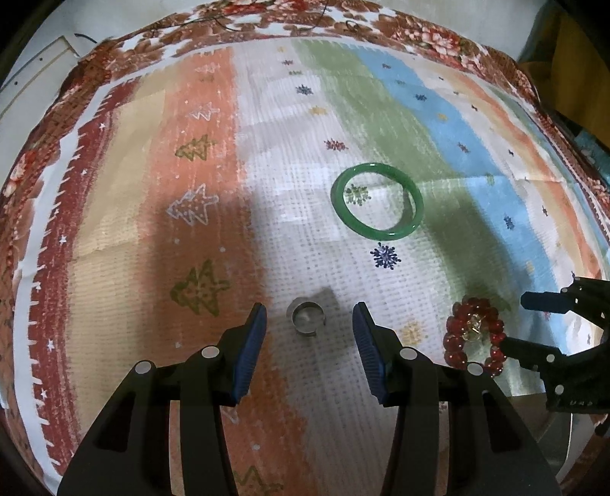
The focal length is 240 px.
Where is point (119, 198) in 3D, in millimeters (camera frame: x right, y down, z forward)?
(-176, -49, 161)

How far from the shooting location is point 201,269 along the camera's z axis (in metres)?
0.146

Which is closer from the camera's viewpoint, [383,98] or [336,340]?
[336,340]

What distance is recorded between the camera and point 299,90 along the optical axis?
244 mm

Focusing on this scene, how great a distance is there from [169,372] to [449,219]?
23.0cm

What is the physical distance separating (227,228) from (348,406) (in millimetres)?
143

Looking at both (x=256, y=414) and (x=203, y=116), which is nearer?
(x=256, y=414)

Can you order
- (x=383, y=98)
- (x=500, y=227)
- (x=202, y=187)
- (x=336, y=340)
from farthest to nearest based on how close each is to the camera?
1. (x=383, y=98)
2. (x=500, y=227)
3. (x=202, y=187)
4. (x=336, y=340)

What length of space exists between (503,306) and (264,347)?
0.687 ft

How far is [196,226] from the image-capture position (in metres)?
0.158

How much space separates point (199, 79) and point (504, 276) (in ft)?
1.494

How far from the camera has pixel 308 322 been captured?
14.0 centimetres

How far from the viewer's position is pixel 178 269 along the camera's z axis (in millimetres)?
144

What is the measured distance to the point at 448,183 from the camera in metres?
0.205

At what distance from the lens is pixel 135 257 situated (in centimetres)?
14.3

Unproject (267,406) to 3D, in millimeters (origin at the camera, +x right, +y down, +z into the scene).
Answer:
(-24, 89, 113)

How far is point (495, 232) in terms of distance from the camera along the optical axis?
18.9 cm
